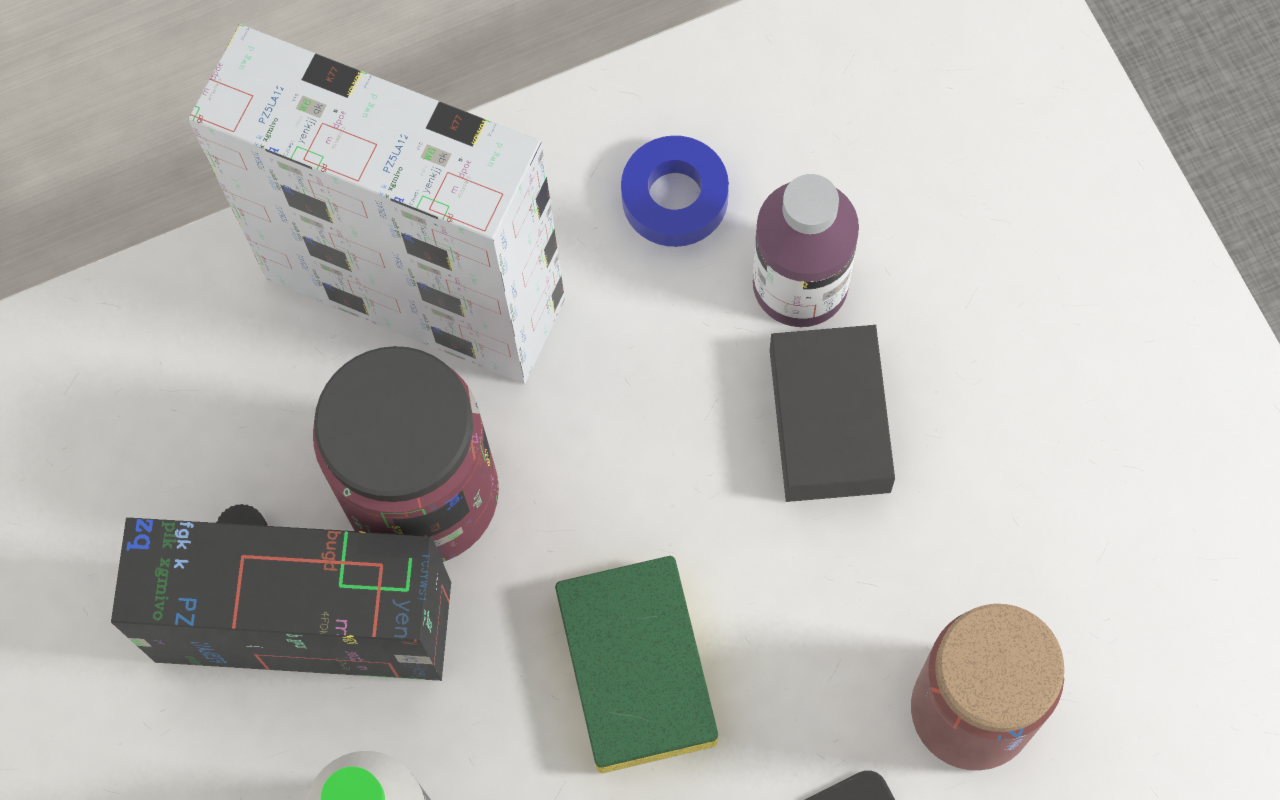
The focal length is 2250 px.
Quick check: how far is the box at (385,201) from the roll of tape at (667,162)? No need to be exact. Say it as you would aloud.
Answer: Twenty-seven centimetres
Determine whether the roll of tape or the jar at (406,448) is closer to the camera.
Answer: The jar
how wide the jar at (406,448) is? No need to be exact. Say it as you would aloud.
Answer: Nine centimetres
Grasp planning: width of the roll of tape? No need to be exact. Say it as you would aloud.
Answer: Six centimetres
